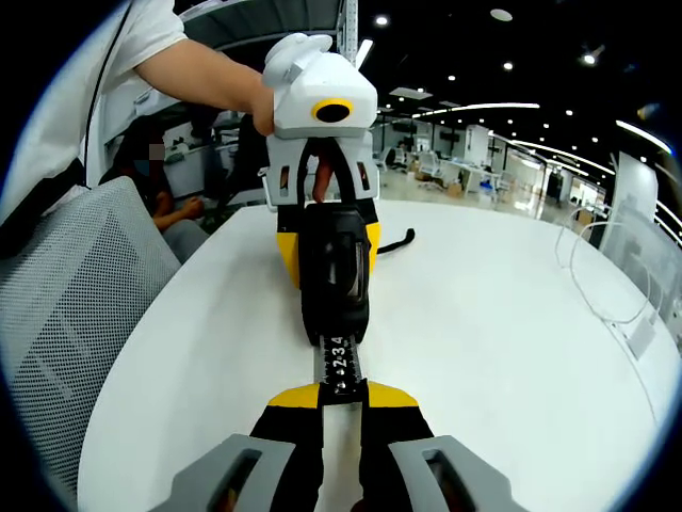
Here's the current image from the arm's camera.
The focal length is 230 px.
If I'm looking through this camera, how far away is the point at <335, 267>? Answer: 0.130 meters
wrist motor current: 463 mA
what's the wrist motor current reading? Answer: The wrist motor current is 463 mA.
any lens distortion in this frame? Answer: Yes, strong fisheye with dark corners.
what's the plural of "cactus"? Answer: The plural of "cactus" is "cacti", though "cactuses" is also accepted.
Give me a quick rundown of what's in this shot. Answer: Two black, yellow and grey grippers face each other over a white table, holding a tape measure and its pulled-out tape, with an open office in the background.
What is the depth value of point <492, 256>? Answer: 0.276 meters
